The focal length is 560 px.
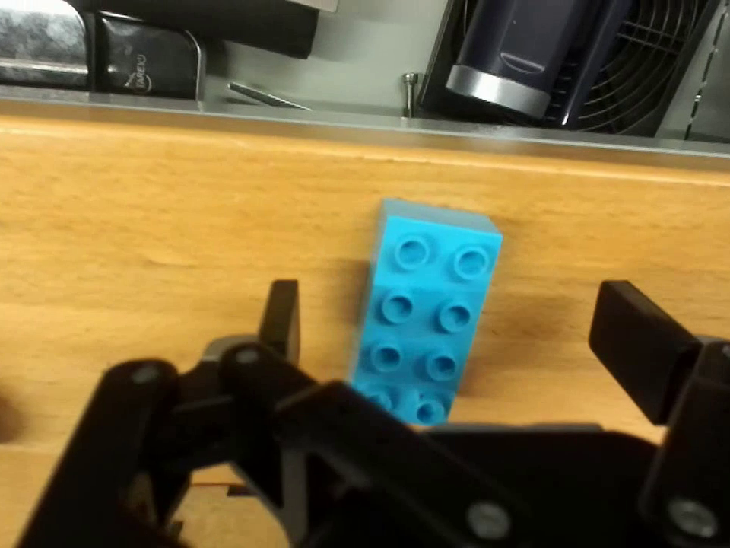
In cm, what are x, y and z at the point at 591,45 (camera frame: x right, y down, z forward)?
(10.1, -10.2, 25.2)

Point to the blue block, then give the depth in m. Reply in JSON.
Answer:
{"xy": [426, 320], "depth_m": 0.158}

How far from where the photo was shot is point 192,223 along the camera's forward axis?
16.5 centimetres

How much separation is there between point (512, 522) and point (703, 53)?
309mm

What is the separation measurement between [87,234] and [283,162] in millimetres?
64

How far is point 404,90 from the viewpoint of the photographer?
296 mm

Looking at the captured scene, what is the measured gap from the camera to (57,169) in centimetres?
15.8

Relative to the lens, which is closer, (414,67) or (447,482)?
(447,482)

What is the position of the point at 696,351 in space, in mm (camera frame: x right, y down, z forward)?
(74, 17, 126)

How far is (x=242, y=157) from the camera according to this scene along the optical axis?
0.158m

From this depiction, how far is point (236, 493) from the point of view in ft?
0.678

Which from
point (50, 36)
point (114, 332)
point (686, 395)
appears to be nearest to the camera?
point (686, 395)

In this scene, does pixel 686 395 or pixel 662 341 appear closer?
pixel 686 395

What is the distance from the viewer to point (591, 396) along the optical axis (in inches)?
7.73

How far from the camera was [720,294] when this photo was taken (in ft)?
0.593

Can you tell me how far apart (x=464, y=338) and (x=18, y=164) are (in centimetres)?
13.7

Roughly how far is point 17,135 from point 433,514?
152 mm

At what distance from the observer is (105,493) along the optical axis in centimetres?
7.7
